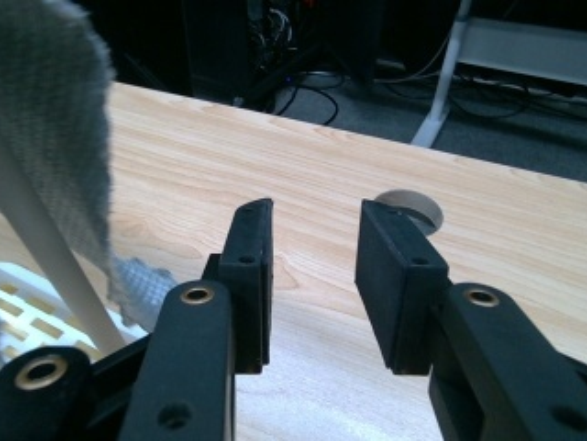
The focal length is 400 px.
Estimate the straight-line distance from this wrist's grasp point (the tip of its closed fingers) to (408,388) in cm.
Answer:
12.3

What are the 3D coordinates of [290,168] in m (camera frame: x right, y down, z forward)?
(-0.002, -0.043, 0.325)

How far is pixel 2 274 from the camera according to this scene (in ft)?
0.733

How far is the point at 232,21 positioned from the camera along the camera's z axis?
4.424ft

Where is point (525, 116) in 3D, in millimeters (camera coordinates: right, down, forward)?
(896, -401, 1552)

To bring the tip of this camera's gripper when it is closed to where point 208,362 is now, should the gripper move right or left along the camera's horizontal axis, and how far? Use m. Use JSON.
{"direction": "left", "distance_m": 0.018}

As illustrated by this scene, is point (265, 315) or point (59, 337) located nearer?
point (265, 315)

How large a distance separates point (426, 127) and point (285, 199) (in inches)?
50.91

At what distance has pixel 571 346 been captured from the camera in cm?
21.0

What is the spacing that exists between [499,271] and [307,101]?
5.005 feet

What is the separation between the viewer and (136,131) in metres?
0.372

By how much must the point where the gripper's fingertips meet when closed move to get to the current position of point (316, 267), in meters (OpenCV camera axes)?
(0.008, 0.023, 0.139)

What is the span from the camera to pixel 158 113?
0.395 m

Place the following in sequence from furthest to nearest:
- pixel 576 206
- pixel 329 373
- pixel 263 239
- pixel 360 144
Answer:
1. pixel 360 144
2. pixel 576 206
3. pixel 329 373
4. pixel 263 239

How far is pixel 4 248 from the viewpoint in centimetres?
26.9

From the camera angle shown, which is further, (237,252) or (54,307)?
(54,307)

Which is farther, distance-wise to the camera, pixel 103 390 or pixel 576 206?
pixel 576 206

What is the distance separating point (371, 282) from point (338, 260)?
0.523ft

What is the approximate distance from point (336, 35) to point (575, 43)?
838 millimetres

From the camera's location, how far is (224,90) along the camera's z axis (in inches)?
61.21

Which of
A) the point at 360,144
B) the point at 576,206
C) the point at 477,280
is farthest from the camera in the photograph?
the point at 360,144

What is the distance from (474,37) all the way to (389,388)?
1.392m

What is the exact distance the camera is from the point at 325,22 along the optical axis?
1.766m

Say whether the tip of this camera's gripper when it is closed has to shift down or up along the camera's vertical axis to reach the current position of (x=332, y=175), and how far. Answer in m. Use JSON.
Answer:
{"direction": "up", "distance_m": 0.042}

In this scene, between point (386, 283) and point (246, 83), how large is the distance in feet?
4.998

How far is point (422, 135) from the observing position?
56.03 inches

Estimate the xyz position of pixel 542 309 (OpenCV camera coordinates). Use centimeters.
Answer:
(14.0, 5.0, 22.6)
